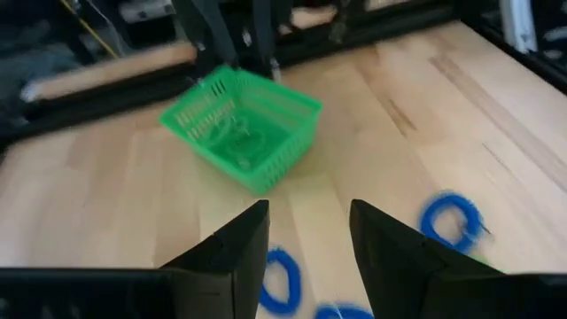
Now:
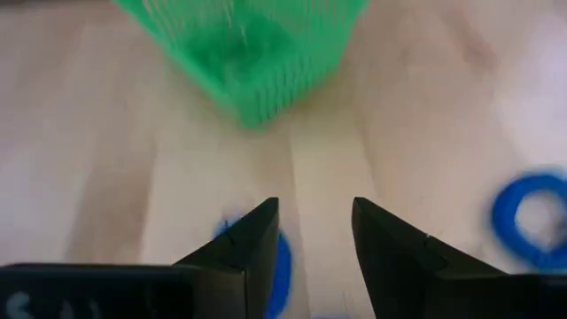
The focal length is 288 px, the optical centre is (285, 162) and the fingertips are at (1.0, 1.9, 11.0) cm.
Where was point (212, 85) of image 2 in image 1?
[231, 170]
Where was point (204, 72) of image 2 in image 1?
[224, 161]
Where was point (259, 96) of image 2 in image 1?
[265, 174]
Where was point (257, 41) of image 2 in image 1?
[257, 136]
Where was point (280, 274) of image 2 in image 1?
[293, 287]
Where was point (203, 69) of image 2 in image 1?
[223, 160]
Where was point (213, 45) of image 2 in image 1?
[228, 143]
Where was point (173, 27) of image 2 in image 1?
[199, 134]
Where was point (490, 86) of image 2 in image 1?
[412, 142]
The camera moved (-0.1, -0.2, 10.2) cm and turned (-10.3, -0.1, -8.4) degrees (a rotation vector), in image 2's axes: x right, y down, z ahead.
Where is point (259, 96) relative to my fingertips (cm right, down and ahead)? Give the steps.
In image 1: (265, 174)
Lens distortion: small
Corrected for the turn = (265, 174) rotated by (10.3, 0.1, 8.4) degrees = (268, 119)
Parallax in y = 119 - 96 = 23 px
Pixels from centre = 119 - 162 = -43 px
Depth = (focal length * move down - pixels from centre * move ahead) / parallax = (288 * (-0.2) - (-43) * 10.2) / 23 = (-57.6 - (-438.6)) / 23 = 381 / 23 = 16.6 cm
Right of the camera = (x - centre x) * depth / focal length = (259 - 285) * 16.6 / 288 = -1.5 cm
Down from the camera = (y - centre y) * depth / focal length = (96 - 162) * 16.6 / 288 = -3.8 cm
From the fingertips = (right, down, depth) - fingertips = (-1.5, -3.8, 16.6) - (1.0, 1.9, 11.0) = (-2.5, -5.7, 5.6) cm
If I closed now, would that point be between the fingertips? no
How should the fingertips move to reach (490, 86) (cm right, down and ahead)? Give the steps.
In image 1: (412, 142)
Lens distortion: small
Corrected for the turn = (412, 142) rotated by (10.3, 0.1, 8.4) degrees = (421, 108)
Parallax in x = 421 - 490 = -69 px
Pixels from centre = 421 - 285 = 136 px
Depth = (focal length * move right - pixels from centre * move ahead) / parallax = (288 * (-0.1) - 136 * 10.2) / (-69) = (-28.8 - 1387.2) / (-69) = -1416 / (-69) = 20.5 cm
Right of the camera ≈ 14.7 cm
Down from the camera ≈ -5.5 cm
From the fingertips = (right, down, depth) - fingertips = (14.7, -5.5, 20.5) - (1.0, 1.9, 11.0) = (13.7, -7.4, 9.5) cm
If I closed now, would that point be between the fingertips? no
